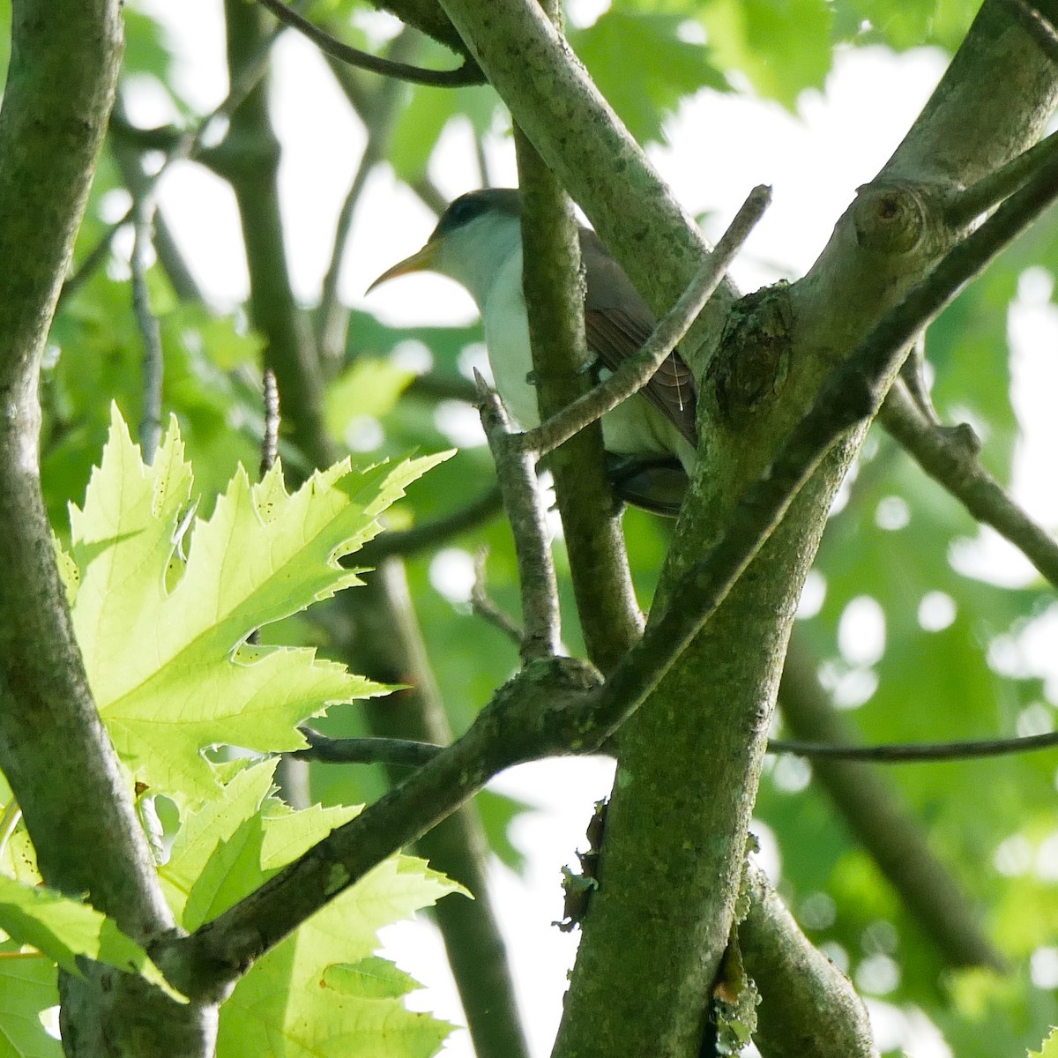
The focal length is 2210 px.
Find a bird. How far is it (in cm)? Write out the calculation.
Pixel: (608, 333)
Endpoints: (446, 210), (688, 480)
Size in pixels = √((688 - 446)² + (480 - 210)²) = 363 px
Real size ≈ 11.5 cm
Depth = focal length × real size / size in pixels = 2210 × 11.5 / 363 = 70.0 cm
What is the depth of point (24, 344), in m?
0.388
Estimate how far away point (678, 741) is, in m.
0.407
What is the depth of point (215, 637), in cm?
40.8
